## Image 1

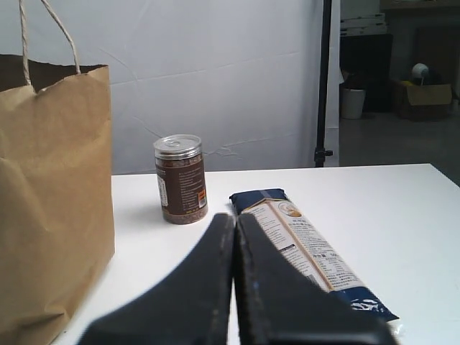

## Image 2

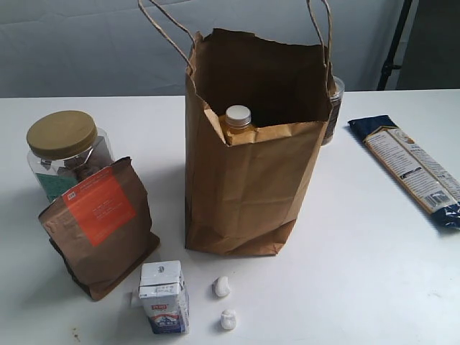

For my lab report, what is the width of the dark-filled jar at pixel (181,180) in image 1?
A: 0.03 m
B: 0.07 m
B: 0.07 m
